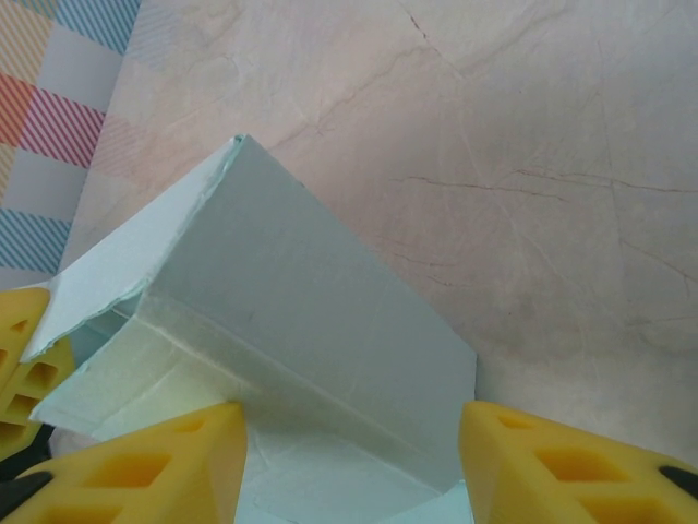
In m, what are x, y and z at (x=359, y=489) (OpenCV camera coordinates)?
(0.004, 0.060, 0.113)

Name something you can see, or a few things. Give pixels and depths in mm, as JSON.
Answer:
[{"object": "paper box", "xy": [305, 317], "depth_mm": 91}]

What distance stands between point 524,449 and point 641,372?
0.208 feet

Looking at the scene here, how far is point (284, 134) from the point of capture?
9.82 inches

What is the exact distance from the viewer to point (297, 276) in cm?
9.2

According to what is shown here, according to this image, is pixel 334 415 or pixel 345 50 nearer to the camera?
pixel 334 415

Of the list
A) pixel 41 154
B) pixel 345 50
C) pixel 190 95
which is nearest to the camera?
pixel 345 50

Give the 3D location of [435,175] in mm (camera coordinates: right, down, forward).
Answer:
(36, -35, 168)

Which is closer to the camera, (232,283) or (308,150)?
(232,283)

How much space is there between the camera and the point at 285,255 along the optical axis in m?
0.091

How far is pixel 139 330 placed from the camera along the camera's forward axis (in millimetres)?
76

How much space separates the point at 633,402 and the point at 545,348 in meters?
0.025

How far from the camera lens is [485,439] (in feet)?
0.251

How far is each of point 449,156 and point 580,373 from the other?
0.291 feet

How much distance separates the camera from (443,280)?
6.17 inches

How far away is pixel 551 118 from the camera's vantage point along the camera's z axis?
13.9 cm

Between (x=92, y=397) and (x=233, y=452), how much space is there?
0.126 feet

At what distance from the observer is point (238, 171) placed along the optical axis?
0.287ft
